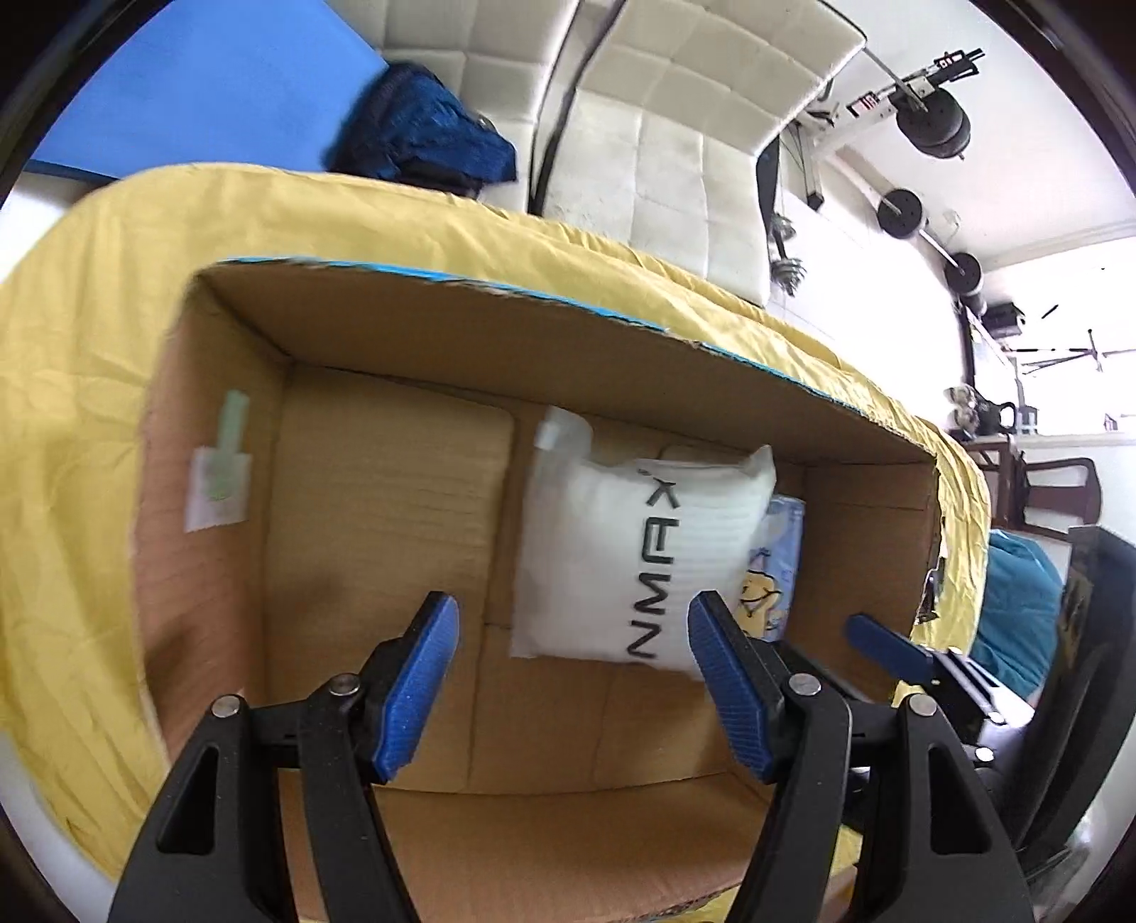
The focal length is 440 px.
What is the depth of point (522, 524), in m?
0.20
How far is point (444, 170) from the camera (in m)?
0.43
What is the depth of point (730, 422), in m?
0.19
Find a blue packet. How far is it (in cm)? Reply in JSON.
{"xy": [778, 561], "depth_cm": 21.6}
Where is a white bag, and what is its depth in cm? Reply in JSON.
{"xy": [632, 554], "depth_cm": 17.2}
